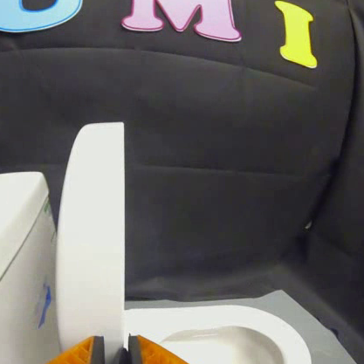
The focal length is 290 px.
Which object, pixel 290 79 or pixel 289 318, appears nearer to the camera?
pixel 290 79

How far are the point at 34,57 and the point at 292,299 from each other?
139.4 cm

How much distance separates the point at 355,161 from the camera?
99.4cm

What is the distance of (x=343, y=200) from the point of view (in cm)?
105.2

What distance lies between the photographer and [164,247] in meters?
0.985

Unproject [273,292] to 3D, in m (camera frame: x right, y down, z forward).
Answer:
(0.433, 0.534, 1.143)

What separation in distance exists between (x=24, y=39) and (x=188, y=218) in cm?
82.4

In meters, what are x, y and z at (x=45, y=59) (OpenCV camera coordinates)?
(-0.346, -0.410, 0.662)

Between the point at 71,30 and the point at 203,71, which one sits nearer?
the point at 71,30

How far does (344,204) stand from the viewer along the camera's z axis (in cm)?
104.6

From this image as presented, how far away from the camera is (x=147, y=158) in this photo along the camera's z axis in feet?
2.768

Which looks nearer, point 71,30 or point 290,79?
point 71,30

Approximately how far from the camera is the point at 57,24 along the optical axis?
638 millimetres

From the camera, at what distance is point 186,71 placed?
786 mm

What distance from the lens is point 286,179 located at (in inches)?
39.95

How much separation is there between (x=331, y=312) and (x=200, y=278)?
25.76 inches

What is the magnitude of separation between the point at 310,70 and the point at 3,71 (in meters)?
0.988
